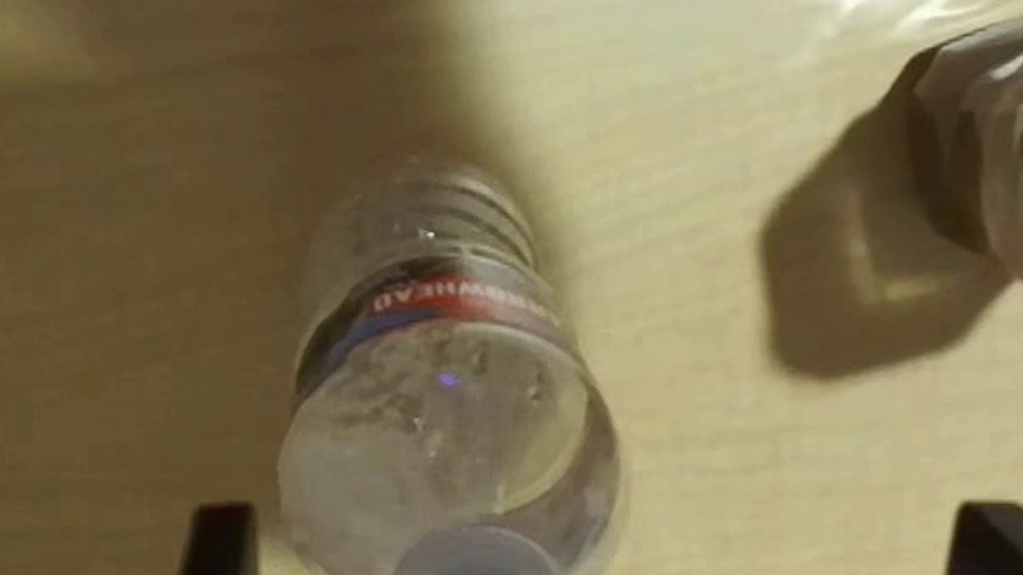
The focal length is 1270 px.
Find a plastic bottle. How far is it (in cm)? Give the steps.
Position in the image: (454, 449)
Edges: (283, 506), (589, 377)
Size in the image = √((589 − 283)² + (506 − 377)²) = 332 px
Actual size ≈ 6.2 cm
Depth = focal length × actual size ÷ size in the image = 1270 × 6.2 ÷ 332 = 23.7 cm
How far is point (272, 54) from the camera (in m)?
0.35
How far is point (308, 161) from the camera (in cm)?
36.2
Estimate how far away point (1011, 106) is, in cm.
30.1
